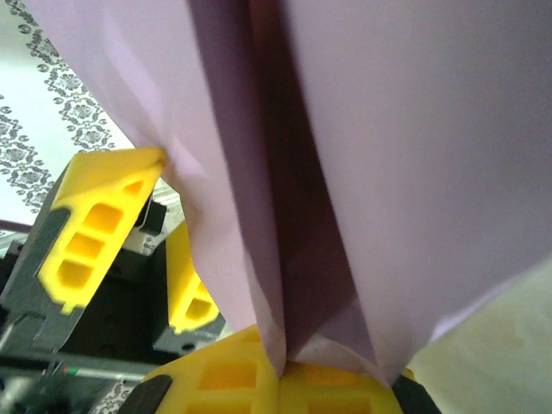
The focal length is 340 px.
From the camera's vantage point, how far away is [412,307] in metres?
0.06

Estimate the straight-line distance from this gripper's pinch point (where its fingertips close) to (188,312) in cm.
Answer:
6.8

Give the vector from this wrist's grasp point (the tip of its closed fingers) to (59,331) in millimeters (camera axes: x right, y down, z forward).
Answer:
(-79, 9, 29)

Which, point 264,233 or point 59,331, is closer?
point 264,233

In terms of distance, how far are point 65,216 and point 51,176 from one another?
70.1 cm

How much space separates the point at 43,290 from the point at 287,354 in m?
0.09

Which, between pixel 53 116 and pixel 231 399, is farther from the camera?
pixel 53 116

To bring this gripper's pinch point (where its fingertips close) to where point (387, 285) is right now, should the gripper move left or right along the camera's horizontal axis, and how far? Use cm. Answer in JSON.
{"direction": "right", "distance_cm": 2.0}

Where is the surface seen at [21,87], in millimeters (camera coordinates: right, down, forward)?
(-410, -199, 541)

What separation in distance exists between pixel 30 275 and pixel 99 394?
0.257 feet

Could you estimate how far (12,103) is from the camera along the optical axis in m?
0.55

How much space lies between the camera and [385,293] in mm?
63

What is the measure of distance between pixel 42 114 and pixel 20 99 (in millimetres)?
39

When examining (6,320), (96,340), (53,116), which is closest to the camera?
(6,320)

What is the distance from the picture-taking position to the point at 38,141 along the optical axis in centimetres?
62.1

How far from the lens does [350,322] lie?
0.07 m

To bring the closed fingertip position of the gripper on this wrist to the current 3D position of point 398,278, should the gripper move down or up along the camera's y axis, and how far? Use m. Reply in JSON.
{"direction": "up", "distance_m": 0.023}

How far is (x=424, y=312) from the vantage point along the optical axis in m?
0.06

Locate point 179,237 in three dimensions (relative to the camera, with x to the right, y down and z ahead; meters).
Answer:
(-0.048, 0.014, 0.171)

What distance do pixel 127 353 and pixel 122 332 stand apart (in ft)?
0.03

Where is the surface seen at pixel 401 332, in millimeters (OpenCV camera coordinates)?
(24, 23, 64)

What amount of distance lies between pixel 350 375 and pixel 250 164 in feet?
0.15

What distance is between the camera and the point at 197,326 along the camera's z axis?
0.15 m

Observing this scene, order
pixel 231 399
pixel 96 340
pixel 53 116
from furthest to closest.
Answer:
pixel 53 116 → pixel 96 340 → pixel 231 399

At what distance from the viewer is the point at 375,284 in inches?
2.52

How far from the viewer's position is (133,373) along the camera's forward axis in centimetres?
14.6
